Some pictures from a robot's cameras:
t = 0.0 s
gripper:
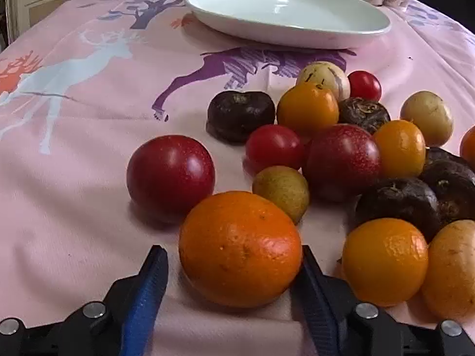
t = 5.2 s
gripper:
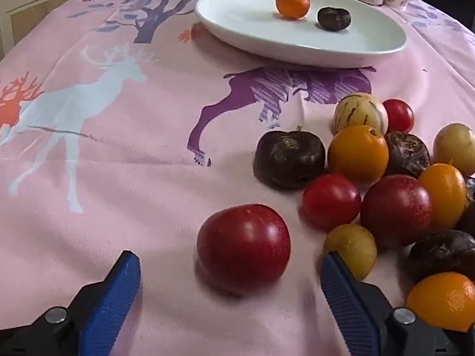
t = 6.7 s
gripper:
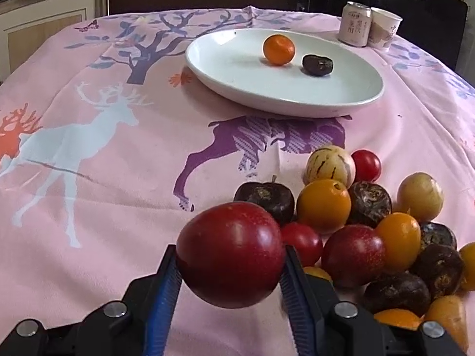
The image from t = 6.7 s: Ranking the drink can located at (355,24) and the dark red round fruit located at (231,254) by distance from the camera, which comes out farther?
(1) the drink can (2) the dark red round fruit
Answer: (1) the drink can
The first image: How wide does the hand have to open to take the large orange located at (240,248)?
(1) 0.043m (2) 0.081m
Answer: (1) 0.043m
